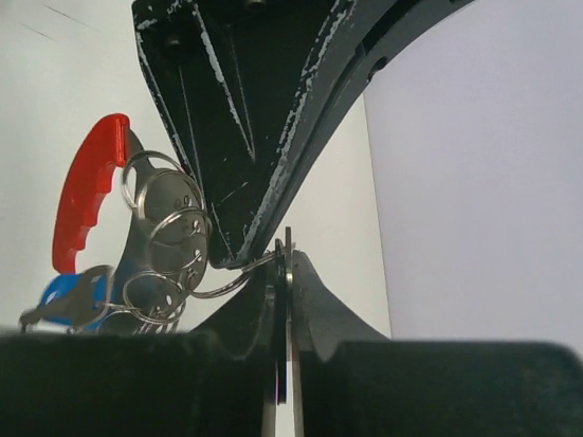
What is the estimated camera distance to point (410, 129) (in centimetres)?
86.6

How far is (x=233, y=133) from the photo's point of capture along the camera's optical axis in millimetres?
130

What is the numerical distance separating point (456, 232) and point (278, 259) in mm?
683

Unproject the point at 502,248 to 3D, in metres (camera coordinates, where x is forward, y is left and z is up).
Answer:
(0.686, -0.350, -0.049)

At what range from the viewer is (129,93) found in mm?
523

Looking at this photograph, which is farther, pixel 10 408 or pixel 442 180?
pixel 442 180

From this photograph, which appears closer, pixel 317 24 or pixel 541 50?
pixel 317 24

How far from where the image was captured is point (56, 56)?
1.533 ft

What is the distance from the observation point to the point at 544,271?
635 millimetres

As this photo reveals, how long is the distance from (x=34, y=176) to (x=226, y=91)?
381 mm

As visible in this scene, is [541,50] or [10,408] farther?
[541,50]

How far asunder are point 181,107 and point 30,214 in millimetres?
352

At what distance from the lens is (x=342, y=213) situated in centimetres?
78.8

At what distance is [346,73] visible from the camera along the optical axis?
5.04 inches

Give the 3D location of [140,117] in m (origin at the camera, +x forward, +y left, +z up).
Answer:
(0.525, 0.194, 0.129)

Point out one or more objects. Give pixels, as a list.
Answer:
- keyring (229, 283)

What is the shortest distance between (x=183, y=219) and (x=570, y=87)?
0.75 metres

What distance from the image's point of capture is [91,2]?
519 millimetres
